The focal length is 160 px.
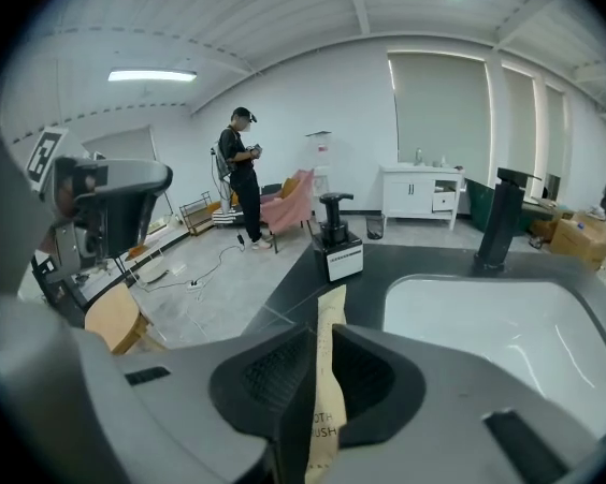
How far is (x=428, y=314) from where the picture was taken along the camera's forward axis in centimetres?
18.1

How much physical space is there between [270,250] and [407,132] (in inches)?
101.48

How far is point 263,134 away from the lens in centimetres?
263.1

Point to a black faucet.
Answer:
(499, 222)

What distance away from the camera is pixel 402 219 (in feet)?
7.15

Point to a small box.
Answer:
(327, 386)

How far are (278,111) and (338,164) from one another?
142.1 centimetres

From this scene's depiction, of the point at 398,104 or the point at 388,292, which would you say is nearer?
the point at 388,292

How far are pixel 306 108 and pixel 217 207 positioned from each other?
8.803 feet

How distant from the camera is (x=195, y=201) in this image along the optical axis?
11.561 feet

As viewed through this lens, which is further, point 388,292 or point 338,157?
point 338,157

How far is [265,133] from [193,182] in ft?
7.12

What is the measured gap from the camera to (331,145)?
228.6cm

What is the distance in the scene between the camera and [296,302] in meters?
0.25

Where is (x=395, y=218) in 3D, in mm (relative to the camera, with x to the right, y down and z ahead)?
(1443, -374, 2261)

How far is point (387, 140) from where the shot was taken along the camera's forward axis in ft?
6.29

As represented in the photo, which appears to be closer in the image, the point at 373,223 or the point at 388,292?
the point at 388,292

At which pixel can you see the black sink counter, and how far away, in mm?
[405, 261], 277 mm

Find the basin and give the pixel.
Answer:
(490, 318)

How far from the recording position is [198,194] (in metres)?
3.56

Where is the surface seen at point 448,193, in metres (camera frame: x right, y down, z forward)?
(1.770, -0.605, 1.485)
